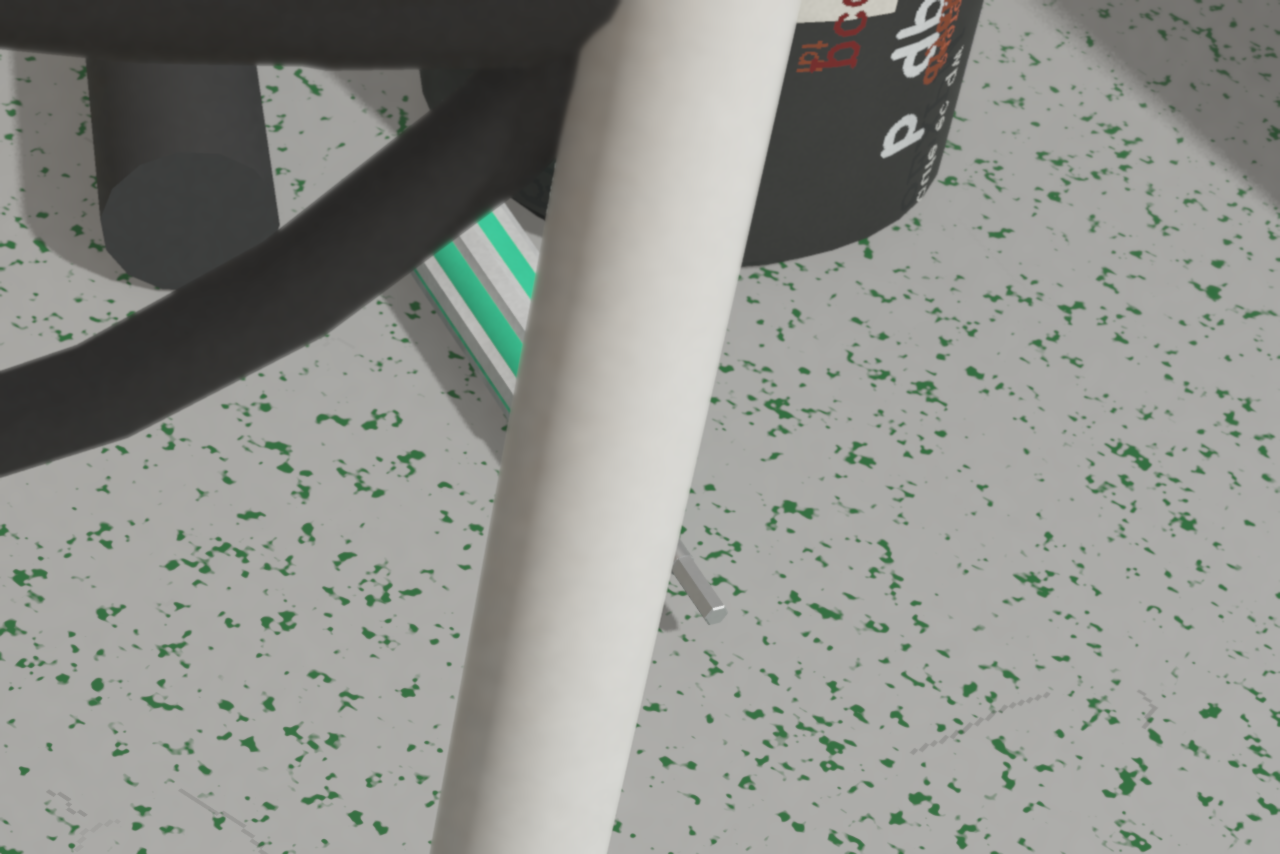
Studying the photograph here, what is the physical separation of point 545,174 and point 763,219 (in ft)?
0.105

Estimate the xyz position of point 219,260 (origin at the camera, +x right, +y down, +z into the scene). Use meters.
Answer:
(-0.059, -0.023, 0.538)

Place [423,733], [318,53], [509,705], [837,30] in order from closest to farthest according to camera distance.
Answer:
[318,53] → [509,705] → [423,733] → [837,30]

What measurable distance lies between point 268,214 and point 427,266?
2.3 centimetres

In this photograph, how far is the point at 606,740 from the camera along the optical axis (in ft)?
0.846

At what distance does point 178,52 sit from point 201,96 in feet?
0.985

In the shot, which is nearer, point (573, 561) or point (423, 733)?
point (573, 561)

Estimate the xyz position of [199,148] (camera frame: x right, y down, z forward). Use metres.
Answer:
(-0.060, -0.038, 0.526)

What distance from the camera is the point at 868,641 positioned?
511 mm

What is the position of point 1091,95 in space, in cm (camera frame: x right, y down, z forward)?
(7.2, -5.3, 61.6)

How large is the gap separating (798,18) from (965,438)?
65 millimetres

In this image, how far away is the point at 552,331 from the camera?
0.774ft

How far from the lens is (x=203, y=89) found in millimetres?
536

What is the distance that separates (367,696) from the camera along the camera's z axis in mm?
488

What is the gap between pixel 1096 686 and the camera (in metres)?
0.511

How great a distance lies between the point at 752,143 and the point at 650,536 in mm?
31

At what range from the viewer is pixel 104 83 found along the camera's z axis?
544 millimetres

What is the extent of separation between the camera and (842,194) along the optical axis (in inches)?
21.91

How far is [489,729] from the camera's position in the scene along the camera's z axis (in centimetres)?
25.8

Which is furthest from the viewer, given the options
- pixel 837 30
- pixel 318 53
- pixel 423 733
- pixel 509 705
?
pixel 837 30

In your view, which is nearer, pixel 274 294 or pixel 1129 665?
pixel 274 294
